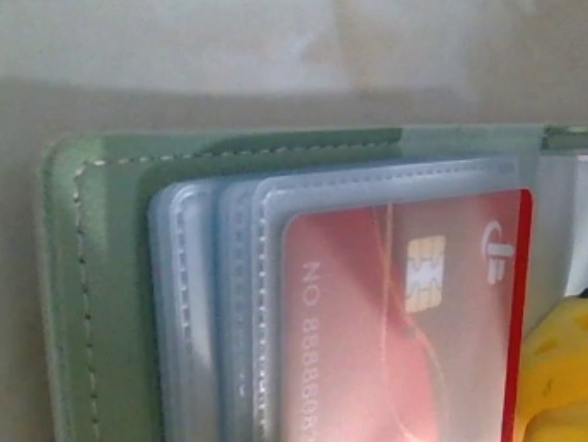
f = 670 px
In this picture, how far from the camera is the gold chip at (428, 273)?
=> 9.8 centimeters
What's the range from the camera to the shiny red card at (399, 389)?
=> 9.6 centimeters
For the log: distance between the shiny red card at (399, 389) and the gold chip at (428, 273)?
=> 1.8 centimeters
What distance separates the spot at pixel (396, 268) from the camera?
=> 9.3 centimeters
Tell me whether the spot at pixel (338, 135) is closer to the camera than the spot at pixel (576, 221). Reply YES or NO.
=> YES
